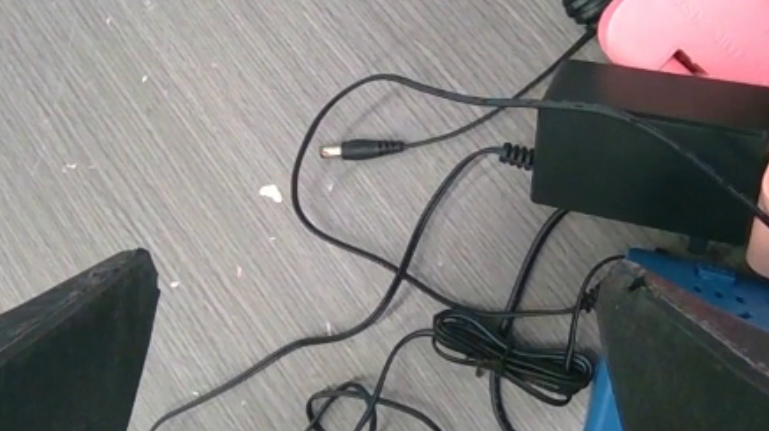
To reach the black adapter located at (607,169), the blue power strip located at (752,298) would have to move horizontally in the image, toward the left.
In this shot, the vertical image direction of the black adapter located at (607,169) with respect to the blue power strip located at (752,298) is up.
